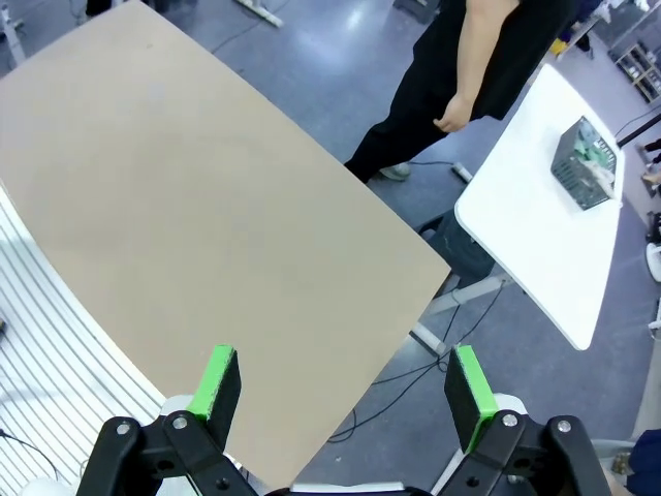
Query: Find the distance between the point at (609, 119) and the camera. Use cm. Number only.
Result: 336.2
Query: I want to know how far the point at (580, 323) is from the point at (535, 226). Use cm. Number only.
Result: 32.4
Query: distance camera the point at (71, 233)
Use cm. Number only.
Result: 60.4
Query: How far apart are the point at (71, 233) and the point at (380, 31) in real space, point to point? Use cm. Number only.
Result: 260.8
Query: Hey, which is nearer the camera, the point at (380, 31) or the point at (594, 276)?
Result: point at (594, 276)
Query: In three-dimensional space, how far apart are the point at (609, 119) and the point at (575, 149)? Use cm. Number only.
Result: 366.1
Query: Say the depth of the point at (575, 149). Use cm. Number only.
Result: 101.5
